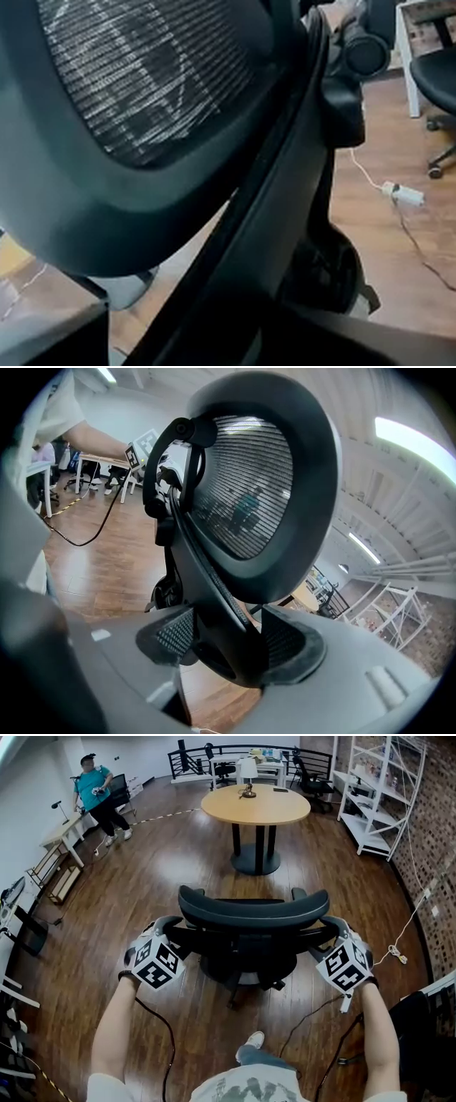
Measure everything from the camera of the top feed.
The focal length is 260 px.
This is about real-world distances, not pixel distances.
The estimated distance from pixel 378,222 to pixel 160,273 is 1.30 meters.
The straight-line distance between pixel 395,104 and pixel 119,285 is 2.34 meters.
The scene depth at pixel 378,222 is 1.19 meters.
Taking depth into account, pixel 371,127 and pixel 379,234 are 0.82 meters apart.
